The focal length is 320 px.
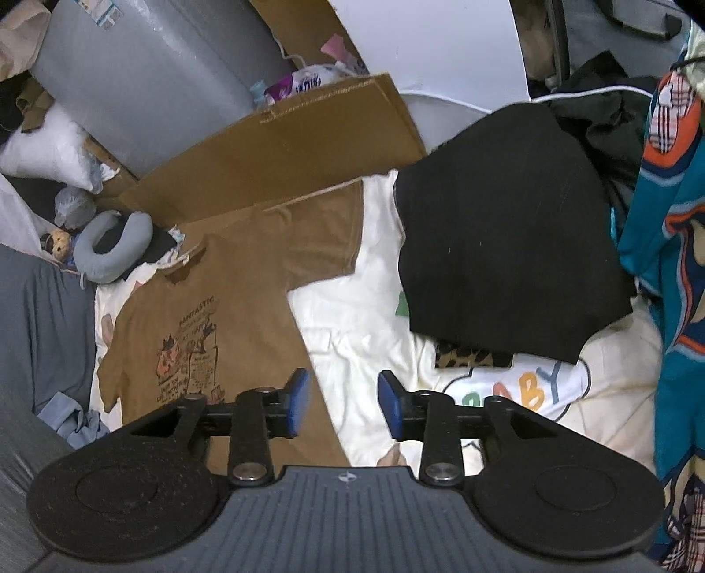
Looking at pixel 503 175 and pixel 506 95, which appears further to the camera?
pixel 506 95

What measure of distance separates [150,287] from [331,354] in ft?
1.996

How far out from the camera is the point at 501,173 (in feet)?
1.181

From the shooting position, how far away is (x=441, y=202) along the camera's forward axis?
0.373 meters

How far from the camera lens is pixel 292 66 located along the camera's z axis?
80.9 cm

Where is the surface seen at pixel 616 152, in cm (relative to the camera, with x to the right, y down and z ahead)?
(38.7, -20.9, 32.5)

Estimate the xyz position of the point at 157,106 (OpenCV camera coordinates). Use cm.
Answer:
(-47.3, -46.0, 59.6)

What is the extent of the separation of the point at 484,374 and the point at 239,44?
89.7cm

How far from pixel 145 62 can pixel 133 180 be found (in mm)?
416

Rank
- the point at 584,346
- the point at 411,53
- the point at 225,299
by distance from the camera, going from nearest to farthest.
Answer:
the point at 584,346
the point at 411,53
the point at 225,299

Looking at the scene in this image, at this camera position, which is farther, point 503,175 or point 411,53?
point 411,53

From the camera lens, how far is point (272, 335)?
53.0 cm

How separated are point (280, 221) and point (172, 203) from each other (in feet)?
1.542

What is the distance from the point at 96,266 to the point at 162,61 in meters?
0.619

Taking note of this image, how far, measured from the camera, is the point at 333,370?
1.497 feet

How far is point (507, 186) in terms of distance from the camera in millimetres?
350

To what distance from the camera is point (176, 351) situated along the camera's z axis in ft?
2.064

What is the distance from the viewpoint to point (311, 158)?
60.2 cm

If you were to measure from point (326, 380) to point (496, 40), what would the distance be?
58.6 cm

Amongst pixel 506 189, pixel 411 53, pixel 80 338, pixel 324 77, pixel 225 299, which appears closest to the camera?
pixel 506 189

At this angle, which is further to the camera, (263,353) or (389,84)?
(263,353)

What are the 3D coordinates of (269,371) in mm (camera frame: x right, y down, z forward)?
(-130, 121, 498)

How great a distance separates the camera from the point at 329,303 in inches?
20.34
